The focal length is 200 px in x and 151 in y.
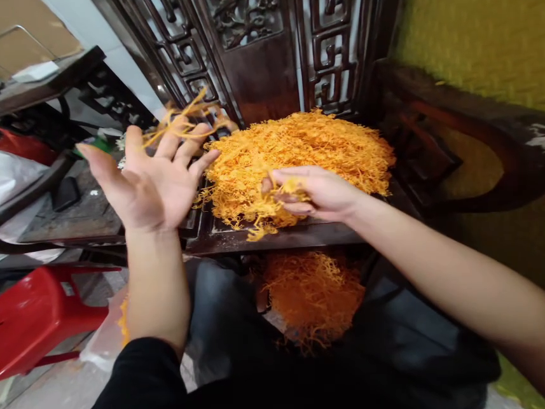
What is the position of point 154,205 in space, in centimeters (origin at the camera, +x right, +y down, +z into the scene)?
(-12.2, 0.1, 19.1)

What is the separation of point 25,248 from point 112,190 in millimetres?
778

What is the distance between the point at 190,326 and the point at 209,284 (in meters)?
0.086

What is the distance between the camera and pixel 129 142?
0.204 metres

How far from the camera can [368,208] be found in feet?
0.791

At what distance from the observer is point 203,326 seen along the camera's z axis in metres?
0.306

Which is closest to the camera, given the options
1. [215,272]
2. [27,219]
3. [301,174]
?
[301,174]

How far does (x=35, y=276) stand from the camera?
60.2 centimetres

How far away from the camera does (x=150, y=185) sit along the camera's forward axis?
0.631ft

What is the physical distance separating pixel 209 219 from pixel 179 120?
41.6 cm

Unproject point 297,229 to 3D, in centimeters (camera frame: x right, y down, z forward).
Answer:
(6.4, 8.6, 53.9)

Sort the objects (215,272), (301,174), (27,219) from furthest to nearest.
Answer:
1. (27,219)
2. (215,272)
3. (301,174)

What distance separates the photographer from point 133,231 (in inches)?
7.63

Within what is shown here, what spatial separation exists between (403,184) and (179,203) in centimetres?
53.2

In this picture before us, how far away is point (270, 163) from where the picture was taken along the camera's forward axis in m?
0.479

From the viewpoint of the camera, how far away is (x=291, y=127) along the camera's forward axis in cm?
50.5

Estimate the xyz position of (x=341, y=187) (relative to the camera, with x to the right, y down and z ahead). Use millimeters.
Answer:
(73, -25, 231)

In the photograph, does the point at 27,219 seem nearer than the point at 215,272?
No

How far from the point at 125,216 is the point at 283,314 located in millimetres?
595

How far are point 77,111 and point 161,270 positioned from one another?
785mm

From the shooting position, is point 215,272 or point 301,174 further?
point 215,272

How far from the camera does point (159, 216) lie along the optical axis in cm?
19.8
